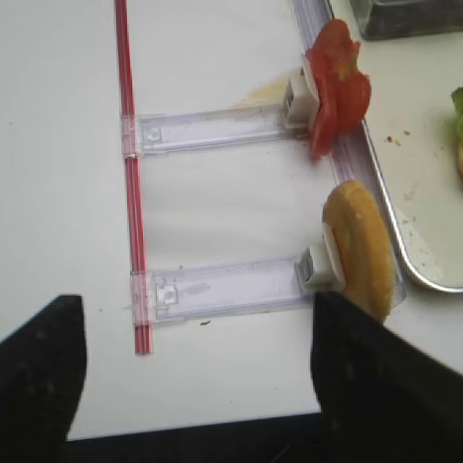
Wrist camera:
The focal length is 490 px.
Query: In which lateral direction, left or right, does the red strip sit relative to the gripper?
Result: I'd say left.
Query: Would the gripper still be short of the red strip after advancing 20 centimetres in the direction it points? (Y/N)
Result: Y
